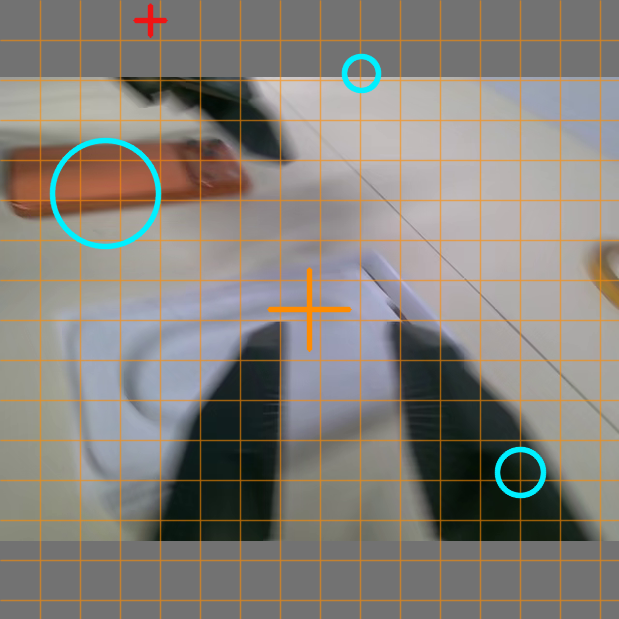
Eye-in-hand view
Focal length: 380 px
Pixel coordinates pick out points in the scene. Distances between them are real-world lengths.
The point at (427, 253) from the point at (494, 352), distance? 9.2 cm
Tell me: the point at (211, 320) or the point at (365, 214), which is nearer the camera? the point at (211, 320)
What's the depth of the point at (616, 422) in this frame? 21.3 cm
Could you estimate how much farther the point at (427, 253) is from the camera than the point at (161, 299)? 7.5 cm
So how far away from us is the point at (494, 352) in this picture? 23.4 cm
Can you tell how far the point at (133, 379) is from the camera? 18.0 cm
